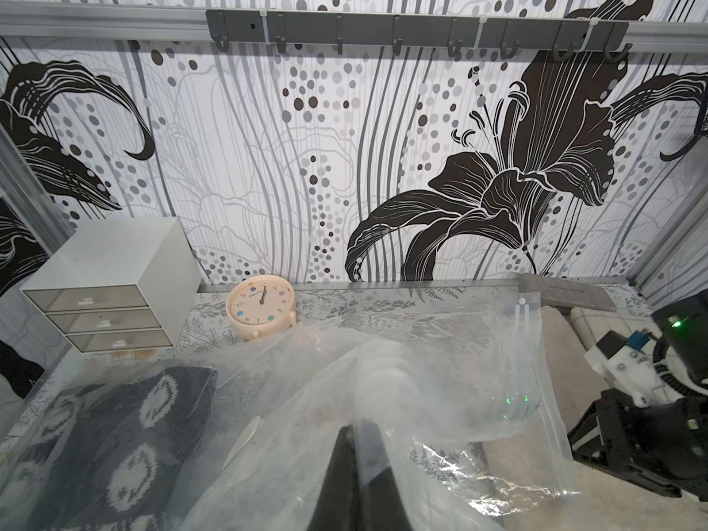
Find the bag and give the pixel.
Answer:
(408, 368)

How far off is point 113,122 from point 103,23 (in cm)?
12.8

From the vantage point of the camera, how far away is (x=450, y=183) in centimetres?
54.4

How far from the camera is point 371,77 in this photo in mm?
434

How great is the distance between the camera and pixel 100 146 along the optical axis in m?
0.473

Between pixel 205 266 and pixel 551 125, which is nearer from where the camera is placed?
pixel 551 125

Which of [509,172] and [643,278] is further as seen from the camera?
[643,278]

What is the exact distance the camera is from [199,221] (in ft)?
1.846

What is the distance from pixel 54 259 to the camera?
0.459 metres

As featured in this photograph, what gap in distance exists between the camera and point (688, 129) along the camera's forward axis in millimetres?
499

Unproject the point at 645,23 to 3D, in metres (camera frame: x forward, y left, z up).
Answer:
(0.385, -0.375, 0.292)

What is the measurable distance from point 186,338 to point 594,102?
2.522 ft

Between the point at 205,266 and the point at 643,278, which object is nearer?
the point at 205,266

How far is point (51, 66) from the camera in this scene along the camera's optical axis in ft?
1.331

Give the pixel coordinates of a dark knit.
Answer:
[130,436]

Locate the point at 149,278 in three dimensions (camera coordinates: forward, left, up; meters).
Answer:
(0.455, 0.311, -0.019)

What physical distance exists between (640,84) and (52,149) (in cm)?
91.2

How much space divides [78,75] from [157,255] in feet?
0.818

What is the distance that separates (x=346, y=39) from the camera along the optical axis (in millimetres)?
373
